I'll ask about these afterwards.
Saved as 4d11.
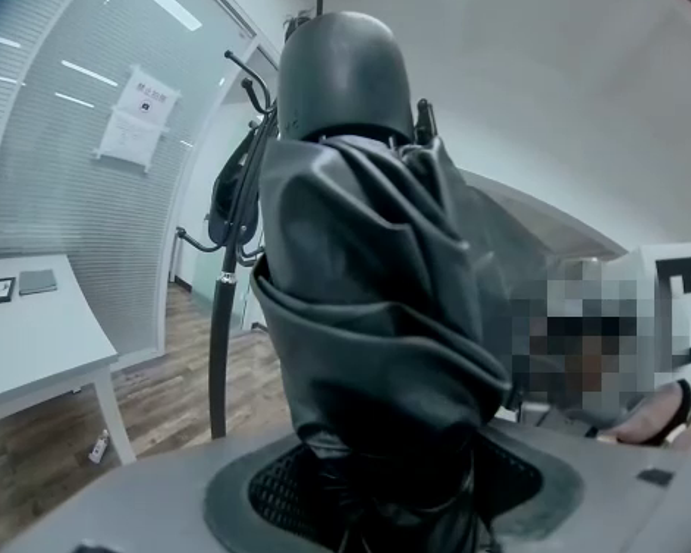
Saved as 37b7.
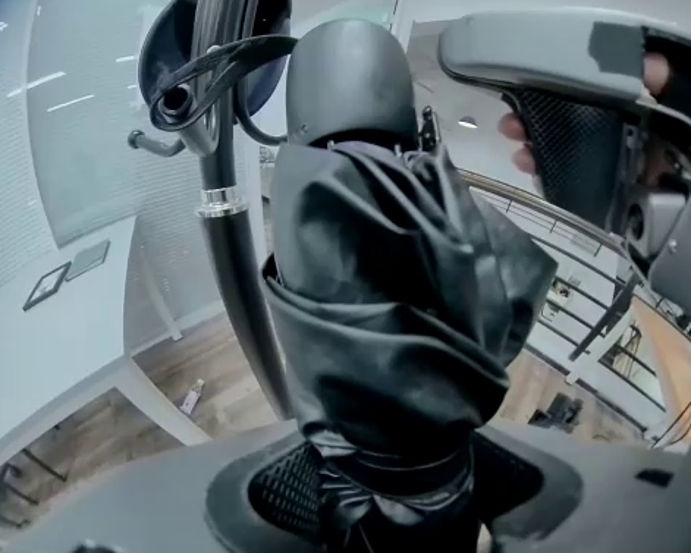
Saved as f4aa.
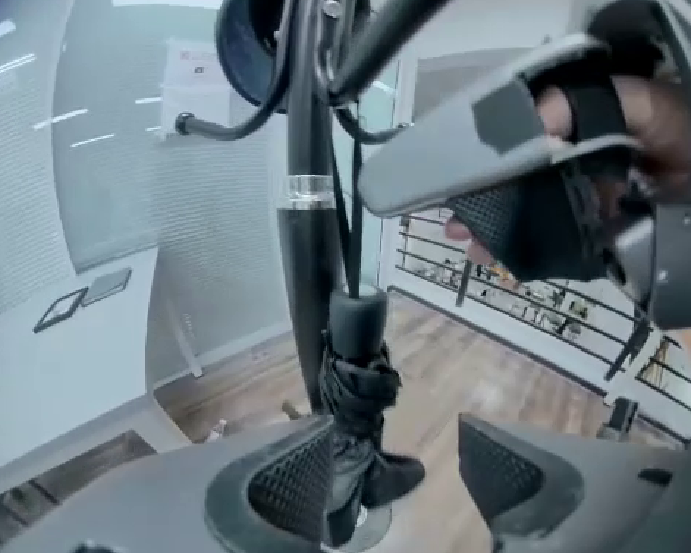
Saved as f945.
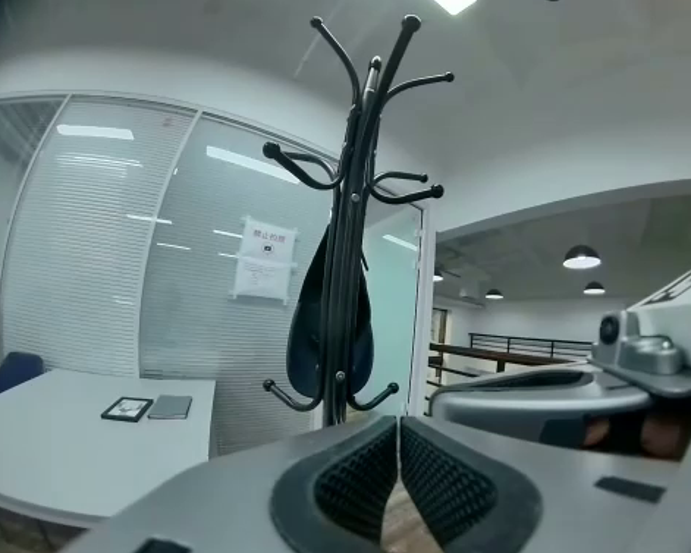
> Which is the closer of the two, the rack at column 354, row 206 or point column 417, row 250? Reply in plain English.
It's the rack at column 354, row 206.
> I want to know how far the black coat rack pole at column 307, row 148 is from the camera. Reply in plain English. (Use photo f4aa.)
Roughly 5.6 in from the viewpoint.
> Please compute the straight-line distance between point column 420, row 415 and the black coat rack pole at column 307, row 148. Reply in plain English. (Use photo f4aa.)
I'd say 47.1 in.
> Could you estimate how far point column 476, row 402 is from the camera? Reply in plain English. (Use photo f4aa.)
Estimated at 38.1 in.
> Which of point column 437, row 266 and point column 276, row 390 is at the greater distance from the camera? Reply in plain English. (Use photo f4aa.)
Farther: point column 437, row 266
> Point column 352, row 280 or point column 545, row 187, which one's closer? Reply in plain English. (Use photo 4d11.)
Point column 352, row 280 is nearer the lens.
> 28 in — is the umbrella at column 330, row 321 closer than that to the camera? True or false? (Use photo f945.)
True.
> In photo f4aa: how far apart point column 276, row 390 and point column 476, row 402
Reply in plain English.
44.5 in
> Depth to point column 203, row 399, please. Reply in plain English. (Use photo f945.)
34.4 in.
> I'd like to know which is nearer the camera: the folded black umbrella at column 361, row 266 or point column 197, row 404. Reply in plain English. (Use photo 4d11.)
The folded black umbrella at column 361, row 266 is the nearer one.
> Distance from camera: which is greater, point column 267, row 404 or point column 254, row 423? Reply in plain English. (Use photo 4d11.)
That's point column 267, row 404.
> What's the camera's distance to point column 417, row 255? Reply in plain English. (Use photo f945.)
Roughly 83.7 in.
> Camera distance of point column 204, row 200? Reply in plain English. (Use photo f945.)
Its depth is about 50.2 in.
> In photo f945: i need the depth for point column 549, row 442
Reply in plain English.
Estimated at 1.9 in.
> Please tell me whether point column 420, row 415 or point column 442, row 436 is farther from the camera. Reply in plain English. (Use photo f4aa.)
The farther one is point column 420, row 415.
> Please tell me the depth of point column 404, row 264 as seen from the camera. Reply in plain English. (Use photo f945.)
Depth: 83.9 in.
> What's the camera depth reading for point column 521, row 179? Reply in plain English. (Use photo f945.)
59.0 in, roughly.
